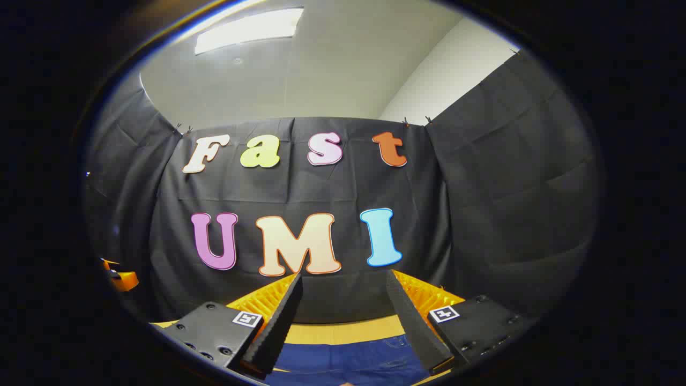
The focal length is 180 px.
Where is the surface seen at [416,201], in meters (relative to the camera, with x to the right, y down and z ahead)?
(0.375, 0.025, 0.831)

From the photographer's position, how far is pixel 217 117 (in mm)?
1691

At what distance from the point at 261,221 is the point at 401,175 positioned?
72.9cm

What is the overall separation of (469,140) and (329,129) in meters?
0.812

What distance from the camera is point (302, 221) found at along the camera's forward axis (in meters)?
0.692

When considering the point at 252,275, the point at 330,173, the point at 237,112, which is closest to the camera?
the point at 252,275

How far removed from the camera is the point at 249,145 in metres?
0.758

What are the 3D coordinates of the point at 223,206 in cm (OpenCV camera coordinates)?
(-54.8, 4.9, 63.8)

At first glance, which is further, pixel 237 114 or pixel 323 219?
pixel 237 114

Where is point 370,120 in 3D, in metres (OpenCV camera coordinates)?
(0.165, -0.543, 0.971)

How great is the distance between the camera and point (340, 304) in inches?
23.78

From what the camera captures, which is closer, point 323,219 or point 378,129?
point 323,219

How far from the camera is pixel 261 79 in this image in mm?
1293

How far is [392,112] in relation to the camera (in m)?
1.710

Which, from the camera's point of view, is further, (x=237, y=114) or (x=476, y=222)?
(x=237, y=114)

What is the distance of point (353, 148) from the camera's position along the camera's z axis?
2.857 ft

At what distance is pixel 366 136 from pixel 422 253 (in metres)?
0.781

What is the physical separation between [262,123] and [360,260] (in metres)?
0.967

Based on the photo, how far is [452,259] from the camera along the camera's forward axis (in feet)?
2.609

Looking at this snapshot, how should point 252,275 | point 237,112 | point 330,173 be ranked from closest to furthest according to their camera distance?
point 252,275, point 330,173, point 237,112

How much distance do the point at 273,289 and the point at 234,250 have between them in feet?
2.151

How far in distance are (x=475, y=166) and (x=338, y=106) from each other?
187.6 cm

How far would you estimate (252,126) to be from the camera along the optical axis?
0.805 metres
